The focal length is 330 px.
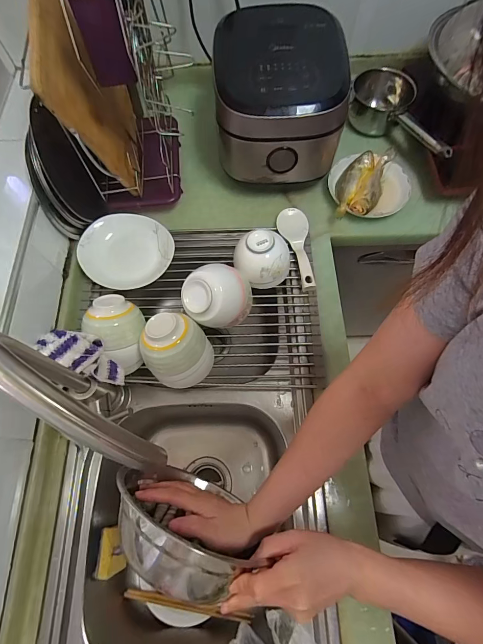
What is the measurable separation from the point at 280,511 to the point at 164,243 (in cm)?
53.4

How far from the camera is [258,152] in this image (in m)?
0.669

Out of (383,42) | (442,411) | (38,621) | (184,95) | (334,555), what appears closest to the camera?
(442,411)

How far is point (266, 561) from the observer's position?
0.321 metres

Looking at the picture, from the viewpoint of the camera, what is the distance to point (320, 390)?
0.599 meters

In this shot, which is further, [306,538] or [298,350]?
[298,350]

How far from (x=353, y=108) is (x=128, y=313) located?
2.376 feet

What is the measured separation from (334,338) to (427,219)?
34.6cm

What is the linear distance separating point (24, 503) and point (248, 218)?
0.669 m

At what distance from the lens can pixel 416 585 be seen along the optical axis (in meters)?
0.310

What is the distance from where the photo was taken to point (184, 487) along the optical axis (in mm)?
398

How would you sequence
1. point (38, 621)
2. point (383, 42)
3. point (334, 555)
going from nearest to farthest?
point (334, 555)
point (38, 621)
point (383, 42)

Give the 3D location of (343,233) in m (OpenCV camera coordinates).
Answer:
(0.226, -0.196, 0.738)

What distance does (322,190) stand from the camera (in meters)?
0.762

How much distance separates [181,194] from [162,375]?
44.7cm

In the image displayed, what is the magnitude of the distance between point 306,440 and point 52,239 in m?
0.564

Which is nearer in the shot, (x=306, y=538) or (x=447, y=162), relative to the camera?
(x=306, y=538)

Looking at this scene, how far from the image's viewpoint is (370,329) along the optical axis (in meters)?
1.436

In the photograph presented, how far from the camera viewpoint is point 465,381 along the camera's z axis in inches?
10.06

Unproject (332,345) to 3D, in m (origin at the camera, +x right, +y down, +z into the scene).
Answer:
(0.175, 0.045, 0.642)

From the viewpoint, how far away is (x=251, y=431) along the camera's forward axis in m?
0.764

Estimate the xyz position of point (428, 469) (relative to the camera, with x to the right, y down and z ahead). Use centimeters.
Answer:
(20.7, 16.3, 36.8)
